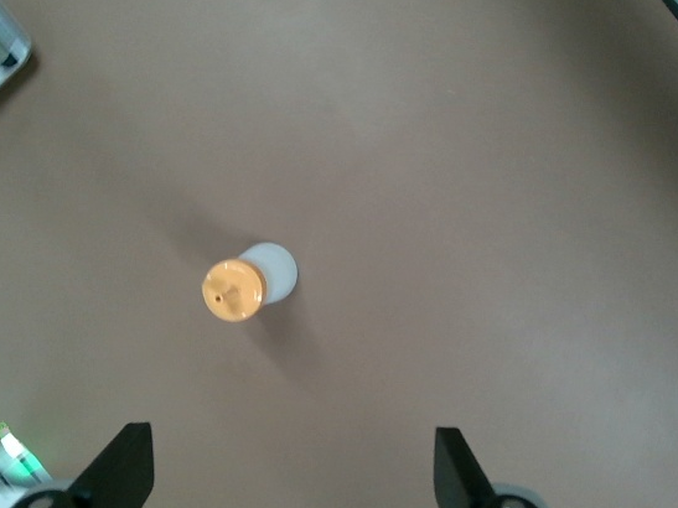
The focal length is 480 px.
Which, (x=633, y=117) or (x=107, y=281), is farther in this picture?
(x=107, y=281)

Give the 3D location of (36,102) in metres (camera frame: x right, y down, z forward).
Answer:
(-0.372, -0.187, 0.581)

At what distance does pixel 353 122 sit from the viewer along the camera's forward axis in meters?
0.556

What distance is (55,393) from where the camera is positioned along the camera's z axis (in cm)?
59.8

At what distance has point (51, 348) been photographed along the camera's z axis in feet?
1.954

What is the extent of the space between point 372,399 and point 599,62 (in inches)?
18.08

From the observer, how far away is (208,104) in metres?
0.566

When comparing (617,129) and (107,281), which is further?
(107,281)

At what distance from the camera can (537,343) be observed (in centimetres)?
55.5

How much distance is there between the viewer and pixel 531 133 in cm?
54.3

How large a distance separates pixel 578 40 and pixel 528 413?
425 mm

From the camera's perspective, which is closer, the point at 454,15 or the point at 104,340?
the point at 454,15

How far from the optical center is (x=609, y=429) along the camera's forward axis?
554 mm

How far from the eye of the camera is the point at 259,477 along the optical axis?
585 mm

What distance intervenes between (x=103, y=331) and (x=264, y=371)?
21.0cm

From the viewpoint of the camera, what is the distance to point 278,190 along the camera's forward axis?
0.566 m

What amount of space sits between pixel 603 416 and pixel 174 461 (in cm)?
51.9

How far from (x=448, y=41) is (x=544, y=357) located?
37.7cm

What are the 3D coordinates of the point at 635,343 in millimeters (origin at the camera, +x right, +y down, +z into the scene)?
(337, 103, 547)

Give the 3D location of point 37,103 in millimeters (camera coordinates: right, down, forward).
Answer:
(-371, -185, 581)

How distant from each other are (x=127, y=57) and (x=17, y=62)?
5.02 inches
